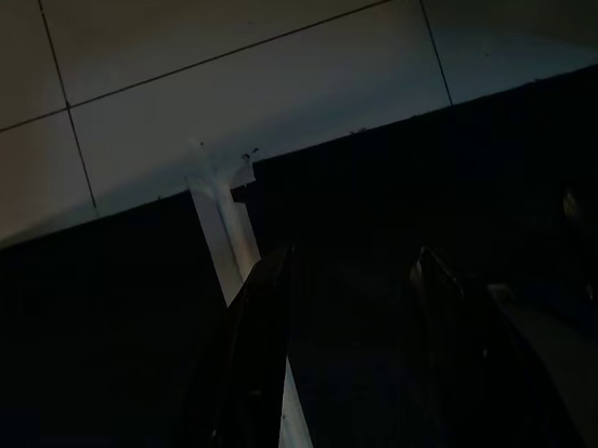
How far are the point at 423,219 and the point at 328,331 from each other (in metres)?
0.206

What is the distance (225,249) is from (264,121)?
19.5 centimetres

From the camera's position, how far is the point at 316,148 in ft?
2.090

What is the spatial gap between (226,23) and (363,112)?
0.820 ft

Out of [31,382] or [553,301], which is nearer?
[553,301]

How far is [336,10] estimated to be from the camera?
2.117 feet

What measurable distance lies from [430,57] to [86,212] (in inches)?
22.09

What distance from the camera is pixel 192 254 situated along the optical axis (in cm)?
65.5

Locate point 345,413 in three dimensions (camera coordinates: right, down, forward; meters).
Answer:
(0.064, 0.264, 0.618)

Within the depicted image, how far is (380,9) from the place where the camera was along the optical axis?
0.637 m

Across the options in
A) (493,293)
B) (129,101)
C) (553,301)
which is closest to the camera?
(493,293)

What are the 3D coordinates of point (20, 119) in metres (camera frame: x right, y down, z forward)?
(-0.434, -0.163, 0.703)

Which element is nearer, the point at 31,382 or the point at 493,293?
the point at 493,293

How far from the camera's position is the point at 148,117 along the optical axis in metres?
0.675

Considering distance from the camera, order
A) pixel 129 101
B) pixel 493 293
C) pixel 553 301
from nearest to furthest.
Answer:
pixel 493 293 < pixel 553 301 < pixel 129 101

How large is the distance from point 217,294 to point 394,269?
0.256 m

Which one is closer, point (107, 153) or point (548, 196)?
point (548, 196)

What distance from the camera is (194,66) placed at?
0.669m

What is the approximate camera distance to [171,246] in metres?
0.659

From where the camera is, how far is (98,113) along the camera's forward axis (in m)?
0.687

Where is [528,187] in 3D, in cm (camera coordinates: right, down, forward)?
(31.9, -5.0, 59.7)

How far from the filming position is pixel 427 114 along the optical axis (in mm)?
621

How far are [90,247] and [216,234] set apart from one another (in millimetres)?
194
